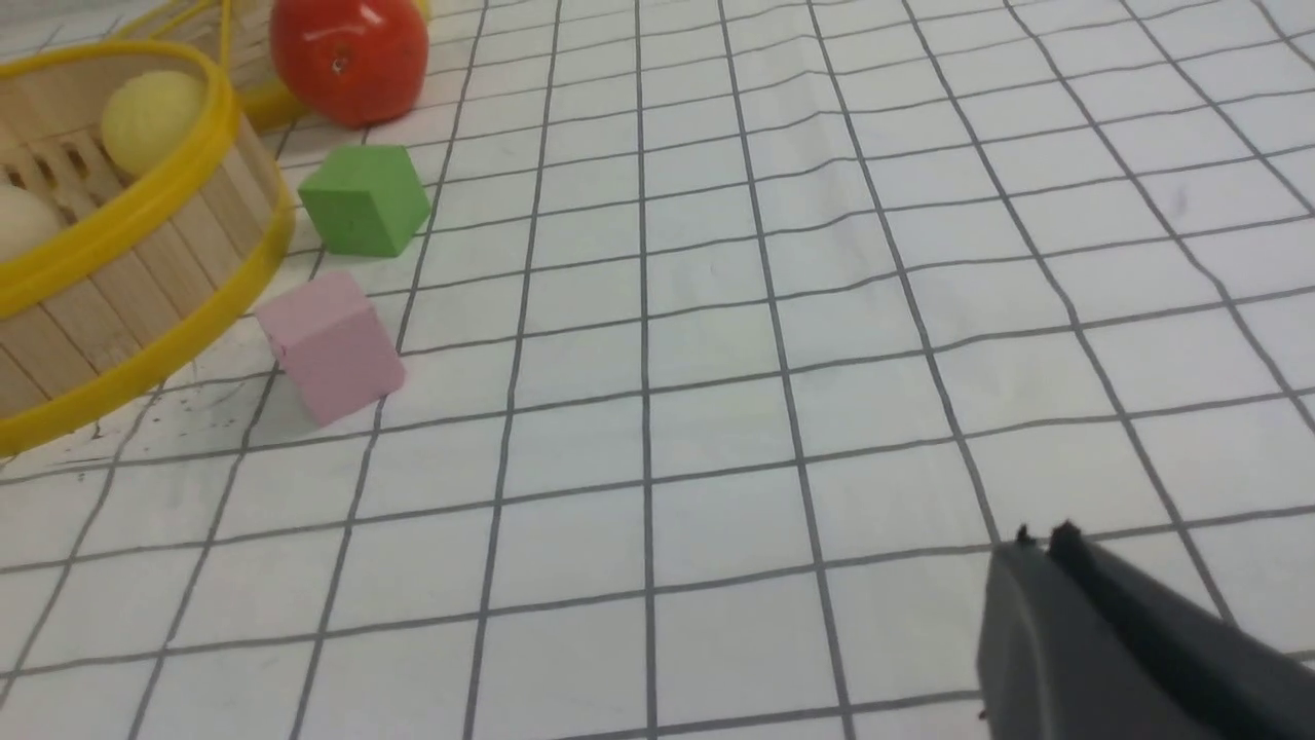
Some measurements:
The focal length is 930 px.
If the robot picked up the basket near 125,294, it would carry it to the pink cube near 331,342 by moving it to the right in the frame.
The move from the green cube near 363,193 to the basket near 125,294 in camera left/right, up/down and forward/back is 0.077 m left, 0.046 m down and 0.035 m back.
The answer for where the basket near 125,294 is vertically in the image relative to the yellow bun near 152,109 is down.
